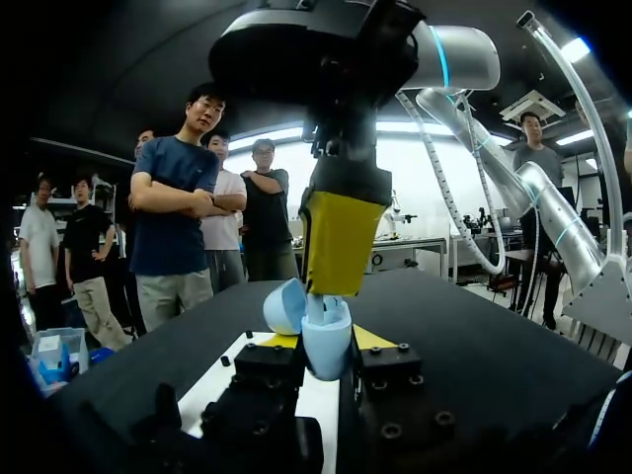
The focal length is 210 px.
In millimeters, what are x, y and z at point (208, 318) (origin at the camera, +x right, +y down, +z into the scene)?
(-268, 155, 386)

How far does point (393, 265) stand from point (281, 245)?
191.4 centimetres

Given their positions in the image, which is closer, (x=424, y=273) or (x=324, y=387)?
(x=324, y=387)

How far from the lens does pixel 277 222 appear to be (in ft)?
4.718

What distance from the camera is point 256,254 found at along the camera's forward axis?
1480 mm

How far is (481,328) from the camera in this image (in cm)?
24.0

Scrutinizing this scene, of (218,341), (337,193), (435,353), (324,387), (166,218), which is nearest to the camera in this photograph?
(337,193)

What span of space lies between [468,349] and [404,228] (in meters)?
2.942

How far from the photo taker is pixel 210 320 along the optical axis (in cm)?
37.7

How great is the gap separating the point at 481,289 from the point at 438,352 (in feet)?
9.345

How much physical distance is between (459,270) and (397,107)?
296.4 cm

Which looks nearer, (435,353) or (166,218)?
(435,353)

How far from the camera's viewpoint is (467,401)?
120mm

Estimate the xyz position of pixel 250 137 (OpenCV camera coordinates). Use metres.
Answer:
(-1.256, -1.739, 2.771)

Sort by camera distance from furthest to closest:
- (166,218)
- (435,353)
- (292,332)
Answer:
(166,218), (435,353), (292,332)

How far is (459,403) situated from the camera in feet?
0.400

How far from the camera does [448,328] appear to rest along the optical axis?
0.881 ft

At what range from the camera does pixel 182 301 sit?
714mm

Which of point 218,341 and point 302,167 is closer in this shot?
point 218,341

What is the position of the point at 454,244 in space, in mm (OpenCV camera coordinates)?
(1778, -58, 2605)

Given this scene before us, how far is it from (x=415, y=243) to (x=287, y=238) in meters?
1.449

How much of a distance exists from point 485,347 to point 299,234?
3.081 meters

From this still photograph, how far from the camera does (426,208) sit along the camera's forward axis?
2.940m
